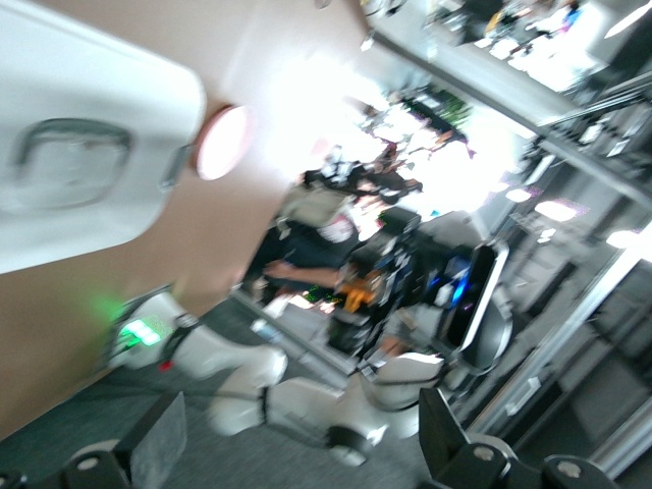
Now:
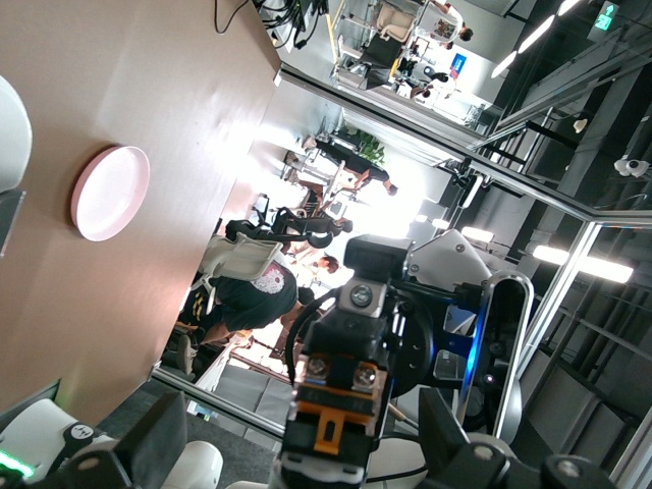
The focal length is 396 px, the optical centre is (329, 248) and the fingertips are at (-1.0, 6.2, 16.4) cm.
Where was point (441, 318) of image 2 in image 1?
[444, 266]
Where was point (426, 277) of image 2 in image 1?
[439, 238]
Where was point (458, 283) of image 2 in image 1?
[457, 245]
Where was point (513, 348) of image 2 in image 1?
[482, 291]
